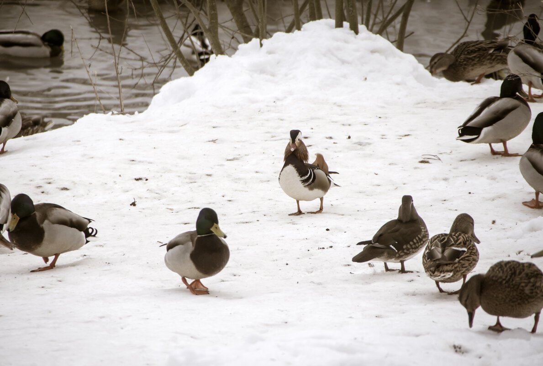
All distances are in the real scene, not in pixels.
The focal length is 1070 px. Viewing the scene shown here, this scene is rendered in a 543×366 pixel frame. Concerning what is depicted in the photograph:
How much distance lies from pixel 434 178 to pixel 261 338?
759 centimetres

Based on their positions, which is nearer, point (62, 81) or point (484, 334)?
point (484, 334)

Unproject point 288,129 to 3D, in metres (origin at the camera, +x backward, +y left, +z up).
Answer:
(-16.78, -0.27, 0.84)

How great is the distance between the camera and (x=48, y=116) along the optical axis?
24.0 m

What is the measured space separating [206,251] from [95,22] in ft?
112

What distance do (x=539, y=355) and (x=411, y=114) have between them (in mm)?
12629

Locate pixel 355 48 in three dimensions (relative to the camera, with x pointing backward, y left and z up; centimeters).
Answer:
(-2097, -166, 264)

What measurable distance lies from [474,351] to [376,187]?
7647mm

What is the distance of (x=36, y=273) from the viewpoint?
28.8 ft

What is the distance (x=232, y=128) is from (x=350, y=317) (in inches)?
423

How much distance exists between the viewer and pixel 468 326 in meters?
5.98

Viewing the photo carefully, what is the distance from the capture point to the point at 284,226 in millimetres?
10789

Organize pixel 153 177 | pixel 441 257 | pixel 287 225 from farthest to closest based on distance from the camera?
pixel 153 177
pixel 287 225
pixel 441 257

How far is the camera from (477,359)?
5223 millimetres

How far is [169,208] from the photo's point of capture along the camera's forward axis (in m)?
12.1

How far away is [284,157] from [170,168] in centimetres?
279

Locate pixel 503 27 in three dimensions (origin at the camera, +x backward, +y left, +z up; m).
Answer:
(-39.31, -8.54, 5.73)

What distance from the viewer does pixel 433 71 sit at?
2130cm

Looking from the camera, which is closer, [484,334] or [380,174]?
[484,334]

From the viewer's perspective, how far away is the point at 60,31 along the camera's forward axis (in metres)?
35.1

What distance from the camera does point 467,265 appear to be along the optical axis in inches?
283

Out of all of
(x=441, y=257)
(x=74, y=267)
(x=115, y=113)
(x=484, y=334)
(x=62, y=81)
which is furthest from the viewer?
(x=62, y=81)

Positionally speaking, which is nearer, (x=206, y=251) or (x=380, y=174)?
(x=206, y=251)
